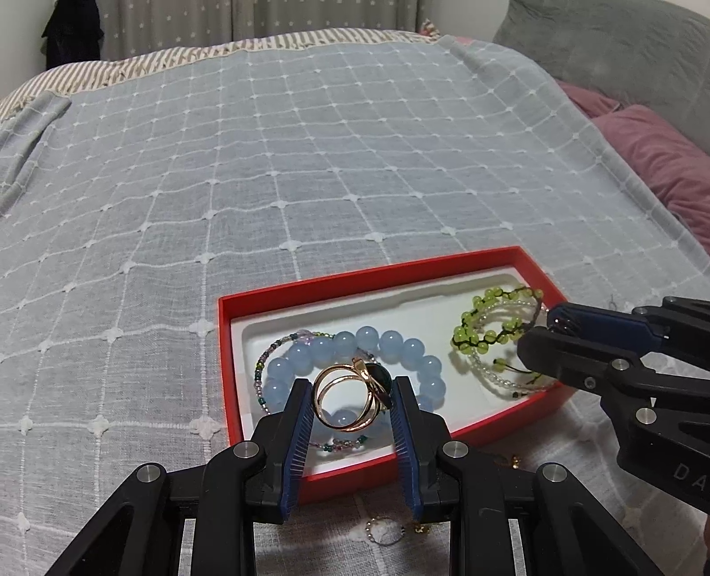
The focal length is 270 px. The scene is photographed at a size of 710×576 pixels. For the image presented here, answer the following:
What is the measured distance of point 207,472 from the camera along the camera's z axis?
0.065 m

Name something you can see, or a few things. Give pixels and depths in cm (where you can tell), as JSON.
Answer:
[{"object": "light blue bead bracelet", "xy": [400, 346]}, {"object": "green stone", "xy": [351, 392], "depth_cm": 12.6}, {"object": "red jewelry box", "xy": [337, 284], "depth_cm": 15.8}, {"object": "green bead bracelet", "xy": [484, 341]}, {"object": "grey-blue checked bedspread", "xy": [311, 155], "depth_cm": 33.1}, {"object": "thin ring", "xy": [384, 530]}]

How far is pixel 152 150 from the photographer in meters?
0.325

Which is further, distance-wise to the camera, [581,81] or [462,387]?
[581,81]

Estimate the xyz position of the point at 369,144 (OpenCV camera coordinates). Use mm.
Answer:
(18, -190, 363)

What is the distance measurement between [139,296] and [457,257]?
20.9cm

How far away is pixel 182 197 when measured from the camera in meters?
0.266

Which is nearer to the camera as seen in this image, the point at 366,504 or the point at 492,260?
the point at 366,504

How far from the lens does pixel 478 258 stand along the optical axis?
6.70 inches

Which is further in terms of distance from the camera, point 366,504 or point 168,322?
point 168,322

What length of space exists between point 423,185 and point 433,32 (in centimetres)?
68.6

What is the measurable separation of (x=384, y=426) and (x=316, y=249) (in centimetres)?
14.6

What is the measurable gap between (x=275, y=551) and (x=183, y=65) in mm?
718

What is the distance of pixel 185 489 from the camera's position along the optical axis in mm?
61

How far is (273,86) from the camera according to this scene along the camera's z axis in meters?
0.415

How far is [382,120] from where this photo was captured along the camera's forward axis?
0.403 meters

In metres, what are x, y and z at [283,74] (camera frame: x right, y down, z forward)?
(-0.119, -0.374, 0.428)

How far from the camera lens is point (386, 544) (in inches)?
4.26
